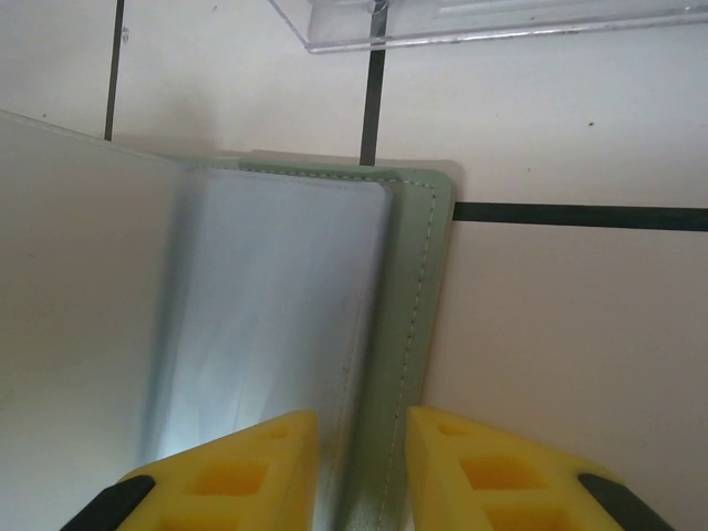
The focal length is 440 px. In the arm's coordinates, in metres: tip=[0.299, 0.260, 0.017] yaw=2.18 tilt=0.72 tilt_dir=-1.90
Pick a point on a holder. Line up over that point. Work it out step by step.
Holder: pixel (420, 310)
Spot straight below the gripper: (363, 431)
Offset right in the picture ≈ 0.014 m
Offset up in the picture ≈ 0.025 m
Picture right, in the arm's axes = (cos(yaw), sin(yaw)) = (cos(2.18), sin(2.18)) = (-0.572, 0.820)
Picture up, in the arm's axes = (-sin(yaw), cos(yaw)) = (-0.820, -0.572)
Move = offset right * picture right + offset up * picture up = 0.014 * (-0.572, 0.820) + 0.025 * (-0.820, -0.572) = (-0.029, -0.003) m
New position = tip + move = (0.299, 0.260) + (-0.029, -0.003) = (0.270, 0.257) m
Distance to move = sqrt((-0.029)^2 + (-0.003)^2) = 0.029 m
Lined up before the move (within 0.02 m)? 0.029 >= 0.02, so no
